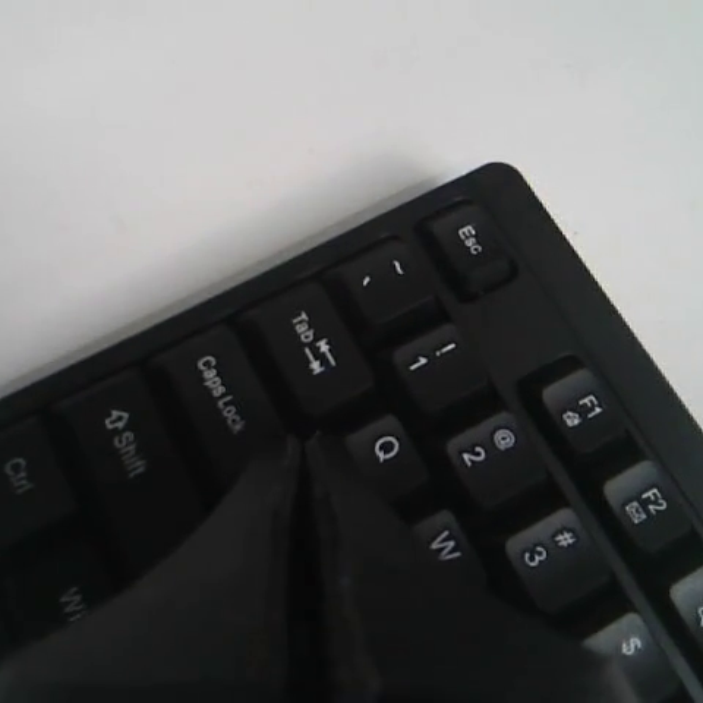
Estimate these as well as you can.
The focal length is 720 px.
(1) Is the keyboard at 444,337 to your left, gripper-wise? Answer in JSON.
Solution: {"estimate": false}
(2) How far ahead of the fingertips, along the approach axis, is the keyboard at 444,337 in centimetres? Answer in JSON.
Solution: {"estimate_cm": 2.5}
